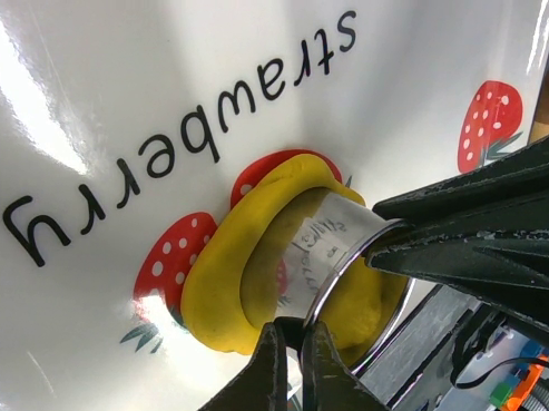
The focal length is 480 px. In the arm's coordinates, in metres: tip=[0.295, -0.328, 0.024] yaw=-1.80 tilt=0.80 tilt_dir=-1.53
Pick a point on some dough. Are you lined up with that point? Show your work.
Dough: at (214, 291)
Where the gripper would land, going straight down: (264, 305)
Error right in the picture ≈ -0.016 m
Error up in the picture ≈ 0.014 m
Picture right, in the arm's axes = (cos(yaw), sin(yaw)) = (cos(-1.80), sin(-1.80)) = (-0.227, -0.974)
Picture up, in the arm's axes = (-sin(yaw), cos(yaw)) = (0.974, -0.227)
Move = error right · picture right + error up · picture up = -0.016 · (-0.227, -0.974) + 0.014 · (0.974, -0.227) = (0.017, 0.012) m
New position = tip + move = (0.295, -0.328) + (0.017, 0.012) = (0.312, -0.316) m
Distance to move = √(0.017² + 0.012²) = 0.021 m
Lined up (within 0.02 m)? 0.021 ≥ 0.02, so no
